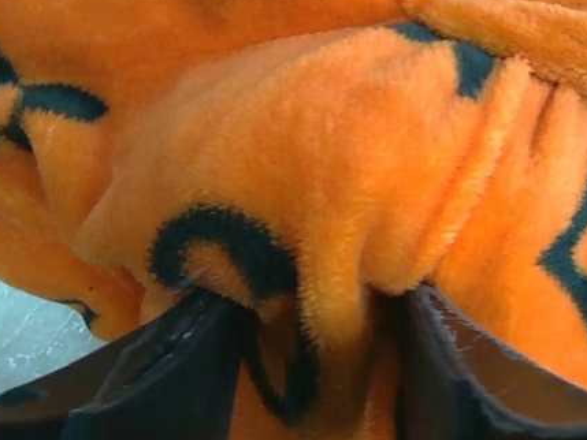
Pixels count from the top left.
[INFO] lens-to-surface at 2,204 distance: 159 millimeters
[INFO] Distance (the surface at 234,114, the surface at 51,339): 140 millimeters
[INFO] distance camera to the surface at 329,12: 133 millimeters
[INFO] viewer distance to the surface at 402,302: 124 millimeters
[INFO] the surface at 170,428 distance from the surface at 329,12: 93 millimeters
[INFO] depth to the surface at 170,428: 88 millimeters
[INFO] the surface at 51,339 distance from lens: 216 millimeters
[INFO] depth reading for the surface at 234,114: 114 millimeters
